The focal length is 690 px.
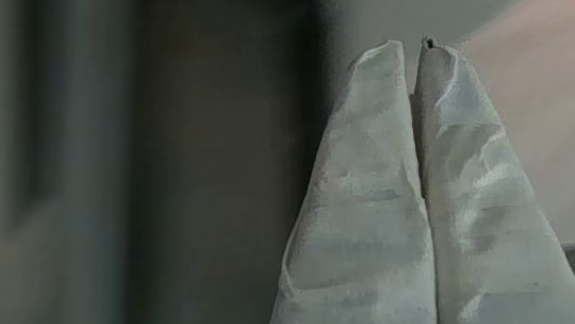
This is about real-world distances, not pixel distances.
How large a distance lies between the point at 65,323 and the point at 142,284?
9.6 cm

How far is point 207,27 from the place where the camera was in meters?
0.610

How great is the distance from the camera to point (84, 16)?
2.246ft

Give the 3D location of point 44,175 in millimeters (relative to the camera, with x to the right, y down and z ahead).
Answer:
(-235, 11, 692)

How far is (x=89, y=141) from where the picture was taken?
66.8 cm

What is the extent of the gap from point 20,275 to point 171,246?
18.0cm

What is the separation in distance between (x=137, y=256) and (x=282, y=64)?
216mm

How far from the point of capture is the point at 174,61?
62.6cm

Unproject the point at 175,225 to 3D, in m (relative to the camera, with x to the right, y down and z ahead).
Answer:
(-0.096, 0.054, 0.613)

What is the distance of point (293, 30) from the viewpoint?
1.862 feet

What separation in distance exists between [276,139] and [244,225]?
0.076 metres

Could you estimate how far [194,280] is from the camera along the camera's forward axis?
0.601 metres

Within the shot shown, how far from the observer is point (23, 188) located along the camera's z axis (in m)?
0.705

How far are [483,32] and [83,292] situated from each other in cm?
42.6

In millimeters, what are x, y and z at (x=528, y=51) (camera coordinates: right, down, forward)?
(172, -79, 475)

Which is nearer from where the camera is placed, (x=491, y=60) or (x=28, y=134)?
(x=491, y=60)

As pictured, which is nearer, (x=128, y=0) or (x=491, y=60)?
(x=491, y=60)

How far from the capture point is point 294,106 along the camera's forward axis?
0.562 m

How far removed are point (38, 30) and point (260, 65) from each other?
272mm

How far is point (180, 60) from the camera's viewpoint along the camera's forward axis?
0.622 meters
